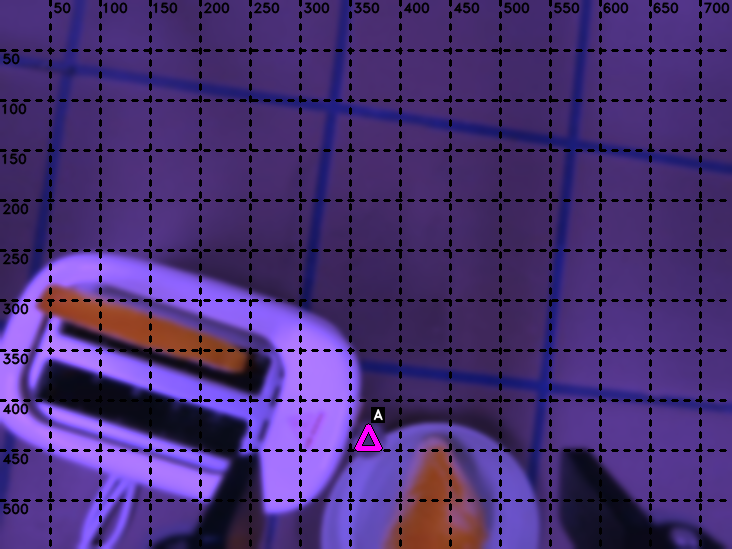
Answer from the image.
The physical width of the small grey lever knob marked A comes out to 2.3 cm.
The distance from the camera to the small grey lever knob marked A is 35.3 cm.
